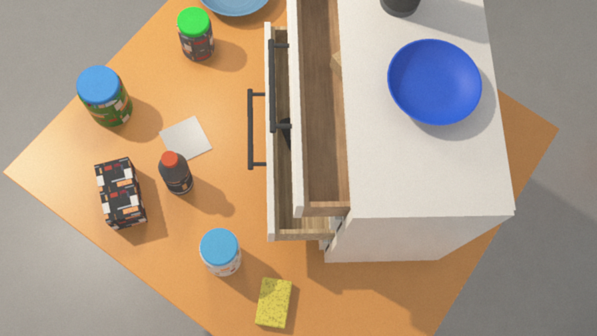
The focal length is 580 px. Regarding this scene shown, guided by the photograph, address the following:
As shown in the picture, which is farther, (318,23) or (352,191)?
(318,23)

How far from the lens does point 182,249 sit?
1171mm

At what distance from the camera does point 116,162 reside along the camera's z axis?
1.143m

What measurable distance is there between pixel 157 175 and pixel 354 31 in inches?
21.26

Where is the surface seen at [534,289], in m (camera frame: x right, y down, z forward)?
(0.845, 0.432, 2.075)

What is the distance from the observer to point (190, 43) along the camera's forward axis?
1226 mm

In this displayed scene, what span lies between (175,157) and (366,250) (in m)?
0.392

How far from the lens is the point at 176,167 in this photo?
3.564ft

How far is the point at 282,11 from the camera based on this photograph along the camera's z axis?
4.472ft

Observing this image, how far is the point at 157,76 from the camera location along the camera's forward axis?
4.231 feet

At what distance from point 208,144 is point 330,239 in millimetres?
352

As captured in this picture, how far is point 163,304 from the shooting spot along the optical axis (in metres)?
1.979

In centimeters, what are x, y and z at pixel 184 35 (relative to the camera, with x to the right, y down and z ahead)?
(-23.7, -27.7, 120.8)

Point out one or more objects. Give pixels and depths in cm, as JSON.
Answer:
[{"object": "jar", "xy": [220, 252], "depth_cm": 104.5}, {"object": "box", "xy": [120, 194], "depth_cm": 112.3}]

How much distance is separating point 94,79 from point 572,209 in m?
1.796

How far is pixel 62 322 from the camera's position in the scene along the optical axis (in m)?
1.941

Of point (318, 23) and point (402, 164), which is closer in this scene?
point (402, 164)

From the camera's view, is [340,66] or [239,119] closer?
[340,66]
